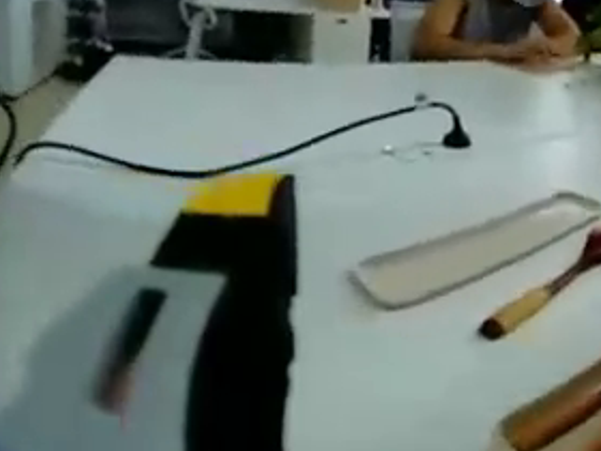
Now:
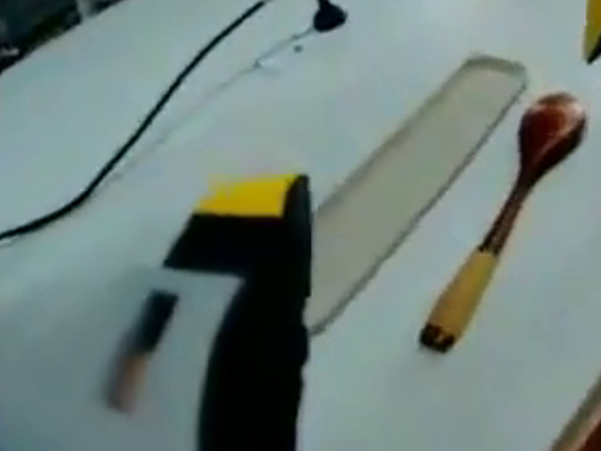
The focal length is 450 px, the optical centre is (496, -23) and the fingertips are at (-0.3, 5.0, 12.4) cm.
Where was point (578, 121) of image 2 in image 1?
out of view
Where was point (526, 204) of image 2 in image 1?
[580, 276]
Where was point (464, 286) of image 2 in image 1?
[521, 305]
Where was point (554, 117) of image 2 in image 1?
out of view
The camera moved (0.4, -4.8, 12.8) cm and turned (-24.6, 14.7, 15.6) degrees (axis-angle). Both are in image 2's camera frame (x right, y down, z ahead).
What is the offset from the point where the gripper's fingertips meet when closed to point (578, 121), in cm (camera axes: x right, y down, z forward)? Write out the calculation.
Match in image 1: out of view, so can't triangulate
Depth by eye ≈ 26.2 cm
Right of the camera ≈ 5.0 cm
Down from the camera ≈ 8.8 cm
From the fingertips = (right, down, depth) − fingertips = (5.0, 8.8, 26.2) − (-0.3, 5.0, 12.4) = (5.3, 3.8, 13.8) cm
Is that point where the fingertips would close? no
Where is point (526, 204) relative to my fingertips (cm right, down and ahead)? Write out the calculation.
Match in image 1: (580, 276)
Lens distortion: too large to triangulate
Depth by eye ≈ 21.7 cm
Right of the camera ≈ 1.6 cm
Down from the camera ≈ 12.1 cm
From the fingertips = (right, down, depth) − fingertips = (1.6, 12.1, 21.7) − (-0.3, 5.0, 12.4) = (1.9, 7.1, 9.3) cm
Is that point where the fingertips would close? no
